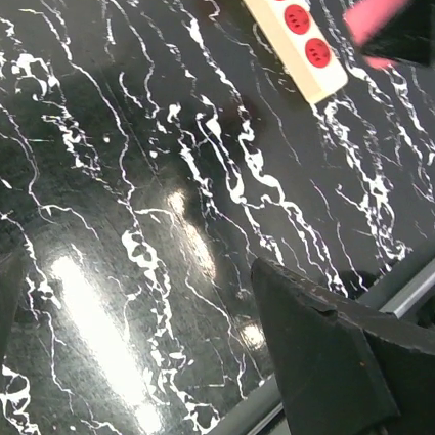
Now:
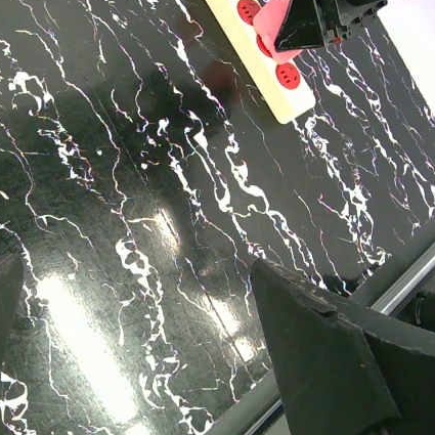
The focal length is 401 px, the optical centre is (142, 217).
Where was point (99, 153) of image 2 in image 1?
[106, 140]
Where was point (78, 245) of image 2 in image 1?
[83, 236]
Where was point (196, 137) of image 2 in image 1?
[208, 124]
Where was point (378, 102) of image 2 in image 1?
[404, 87]
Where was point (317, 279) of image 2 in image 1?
[332, 274]
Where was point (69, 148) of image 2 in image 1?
[74, 135]
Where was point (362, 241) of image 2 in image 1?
[382, 234]
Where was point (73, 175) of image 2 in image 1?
[78, 163]
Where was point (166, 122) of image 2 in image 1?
[177, 107]
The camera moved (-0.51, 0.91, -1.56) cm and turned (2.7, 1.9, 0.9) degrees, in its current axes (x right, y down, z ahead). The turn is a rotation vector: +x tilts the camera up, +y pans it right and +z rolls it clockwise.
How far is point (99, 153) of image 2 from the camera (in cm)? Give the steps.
Same point in image 1: (106, 140)
Lens distortion: small
With the camera's turn undone = (106, 140) rotated by (-2.7, -1.9, -0.9) degrees = (92, 160)
Shift in x = 92 - 99 = -7 px, too small to triangulate
Estimated depth ≈ 40.0 cm
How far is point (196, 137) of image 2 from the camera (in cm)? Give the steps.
Same point in image 1: (208, 124)
Lens distortion: small
With the camera's turn undone = (208, 124) rotated by (-2.7, -1.9, -0.9) degrees = (193, 143)
Shift in y = 143 - 137 = 6 px, too small to triangulate
Estimated depth ≈ 44.7 cm
